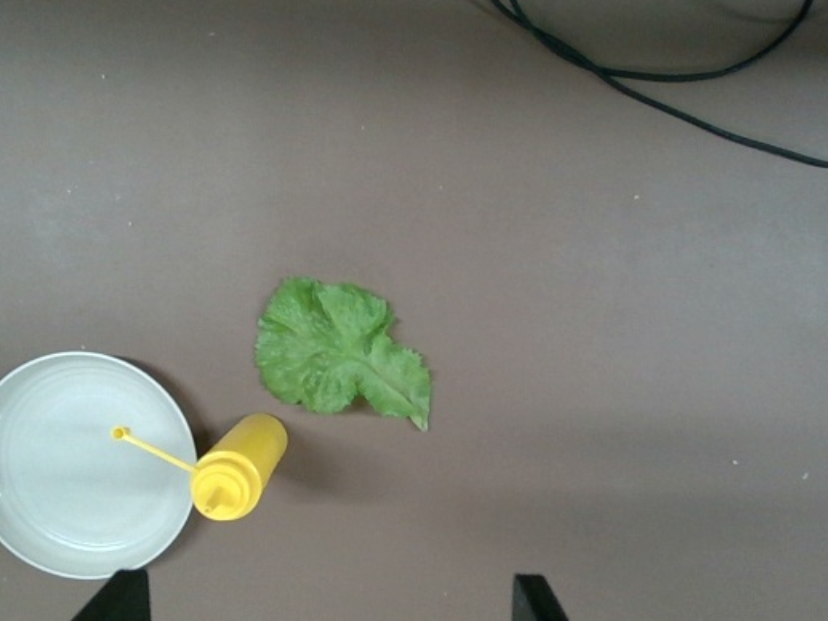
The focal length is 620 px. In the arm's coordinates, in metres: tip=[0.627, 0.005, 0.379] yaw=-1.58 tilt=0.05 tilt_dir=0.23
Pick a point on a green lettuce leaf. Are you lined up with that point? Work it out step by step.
Green lettuce leaf: at (325, 348)
Spot straight below the gripper: (365, 402)
Error right in the picture ≈ -0.033 m
Error up in the picture ≈ 0.048 m
Picture right, in the arm's axes = (cos(yaw), sin(yaw)) = (cos(-1.58), sin(-1.58)) = (-0.009, -1.000)
Picture up, in the arm's axes = (-sin(yaw), cos(yaw)) = (1.000, -0.009)
Move = error right × picture right + error up × picture up = -0.033 × (-0.009, -1.000) + 0.048 × (1.000, -0.009) = (0.048, 0.033) m
Goal = tip + move = (0.627, 0.005) + (0.048, 0.033) = (0.675, 0.038) m
Length of the move = √(0.048² + 0.033²) = 0.058 m
Lined up (within 0.02 m)? 0.058 ≥ 0.02, so no
